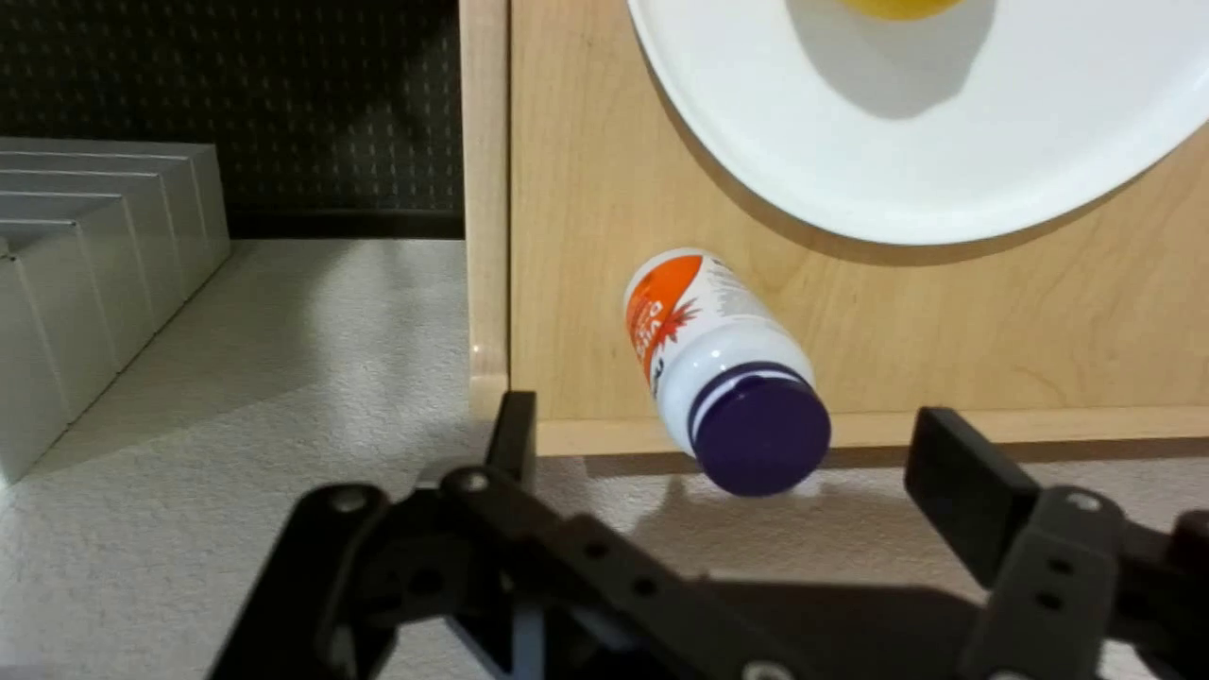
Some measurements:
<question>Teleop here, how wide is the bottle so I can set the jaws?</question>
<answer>4.9 cm, roughly.</answer>
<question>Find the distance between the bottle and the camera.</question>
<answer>I'd say 21.1 cm.</answer>
